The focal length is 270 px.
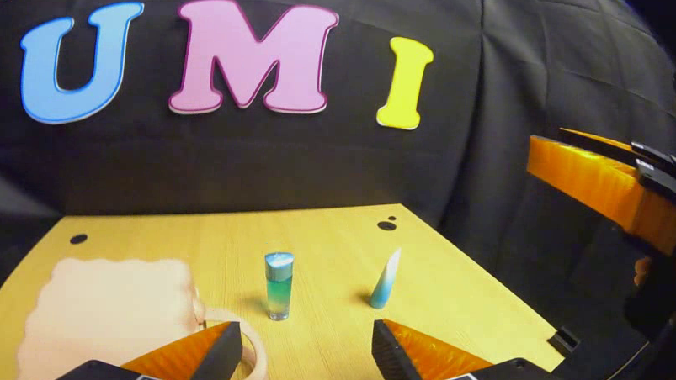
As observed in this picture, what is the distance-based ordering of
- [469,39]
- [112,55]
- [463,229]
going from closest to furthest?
[112,55] < [469,39] < [463,229]

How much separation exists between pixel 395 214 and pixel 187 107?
652 mm

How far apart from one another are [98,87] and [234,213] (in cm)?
51.5

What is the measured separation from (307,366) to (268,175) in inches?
19.38

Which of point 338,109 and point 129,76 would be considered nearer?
point 129,76

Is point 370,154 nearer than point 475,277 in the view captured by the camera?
No

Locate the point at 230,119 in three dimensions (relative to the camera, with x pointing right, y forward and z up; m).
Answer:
(-0.231, 0.536, 0.177)

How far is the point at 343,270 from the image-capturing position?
1.744ft

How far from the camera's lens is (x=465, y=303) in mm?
447

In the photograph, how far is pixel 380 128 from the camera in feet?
2.257

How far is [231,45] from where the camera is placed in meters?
0.454

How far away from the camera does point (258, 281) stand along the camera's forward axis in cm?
46.8

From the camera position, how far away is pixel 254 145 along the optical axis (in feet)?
1.936

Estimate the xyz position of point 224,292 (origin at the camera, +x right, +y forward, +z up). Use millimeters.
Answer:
(-201, 421, -211)

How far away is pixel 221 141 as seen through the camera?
55.4 centimetres

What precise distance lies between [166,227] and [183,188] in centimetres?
12.4

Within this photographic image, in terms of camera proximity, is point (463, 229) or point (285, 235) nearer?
point (285, 235)

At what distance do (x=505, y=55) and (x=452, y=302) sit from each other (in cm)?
89.3

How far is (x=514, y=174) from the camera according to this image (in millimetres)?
774

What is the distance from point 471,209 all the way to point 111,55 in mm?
1169

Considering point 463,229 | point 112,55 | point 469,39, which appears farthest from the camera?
point 463,229

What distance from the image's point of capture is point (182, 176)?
0.565 metres

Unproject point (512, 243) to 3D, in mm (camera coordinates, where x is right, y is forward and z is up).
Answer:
(624, 795, -202)
